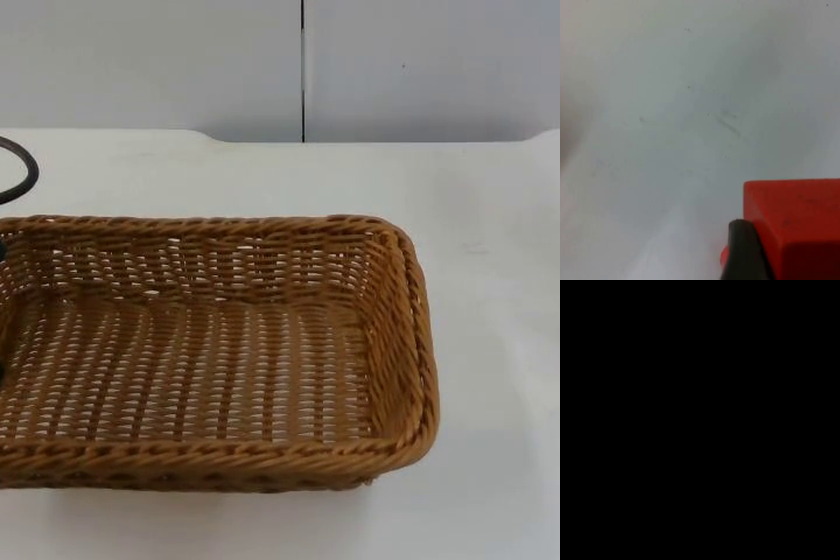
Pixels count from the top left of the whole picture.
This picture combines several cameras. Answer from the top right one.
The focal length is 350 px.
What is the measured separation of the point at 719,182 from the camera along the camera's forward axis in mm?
382

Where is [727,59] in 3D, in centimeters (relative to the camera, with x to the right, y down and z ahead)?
(3.1, -8.9, 40.0)

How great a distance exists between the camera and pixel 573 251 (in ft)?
1.168

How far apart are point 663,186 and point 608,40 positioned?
16.8 cm

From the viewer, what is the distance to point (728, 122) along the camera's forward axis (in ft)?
1.283

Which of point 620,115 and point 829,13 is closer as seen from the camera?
point 620,115

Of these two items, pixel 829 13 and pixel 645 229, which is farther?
pixel 829 13

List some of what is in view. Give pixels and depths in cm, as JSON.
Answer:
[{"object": "table", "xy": [682, 117], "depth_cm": 38.6}]

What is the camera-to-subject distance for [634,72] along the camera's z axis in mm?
386

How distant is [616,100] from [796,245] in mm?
324

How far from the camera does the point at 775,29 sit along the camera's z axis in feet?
1.348

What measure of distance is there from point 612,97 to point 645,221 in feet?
0.447

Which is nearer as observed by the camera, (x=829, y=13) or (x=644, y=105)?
(x=644, y=105)

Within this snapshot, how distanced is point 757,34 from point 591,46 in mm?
183

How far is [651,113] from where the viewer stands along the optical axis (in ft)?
1.255

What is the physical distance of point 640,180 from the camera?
37.2cm

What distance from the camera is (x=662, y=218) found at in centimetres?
37.0

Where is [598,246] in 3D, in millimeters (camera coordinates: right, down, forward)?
(-104, 109, 359)
